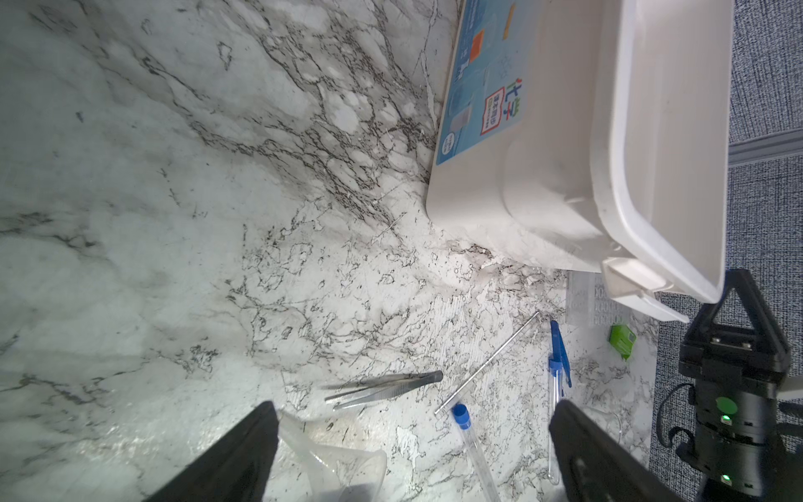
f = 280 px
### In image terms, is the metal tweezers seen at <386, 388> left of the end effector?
Yes.

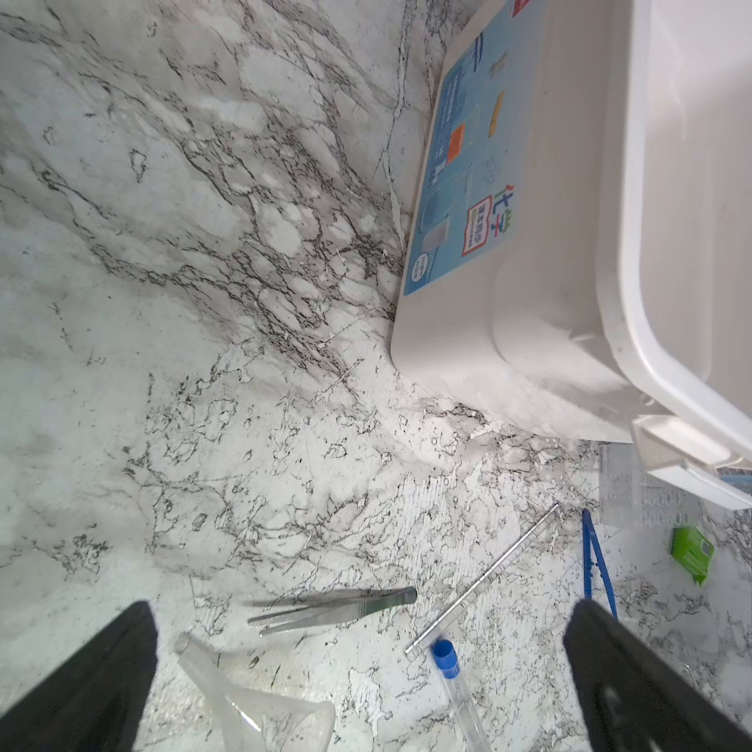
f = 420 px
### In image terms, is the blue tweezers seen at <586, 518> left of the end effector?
No.

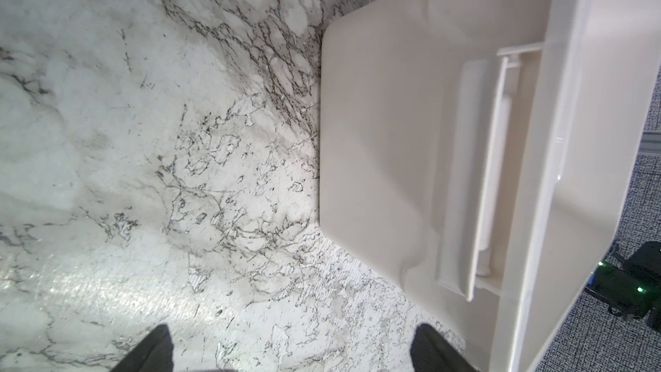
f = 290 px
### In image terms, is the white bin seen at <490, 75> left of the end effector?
No.

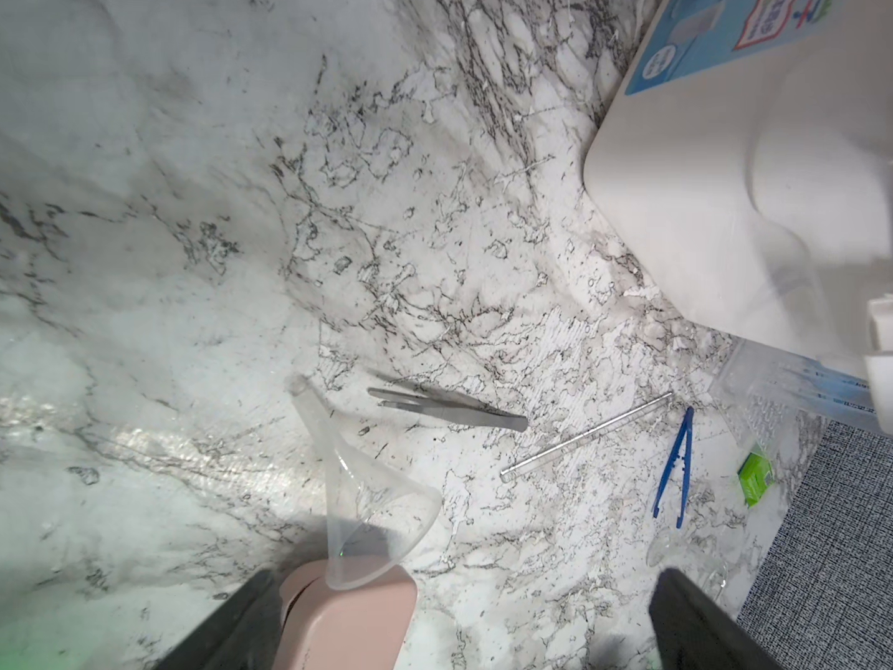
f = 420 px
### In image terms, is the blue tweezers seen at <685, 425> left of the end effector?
No.

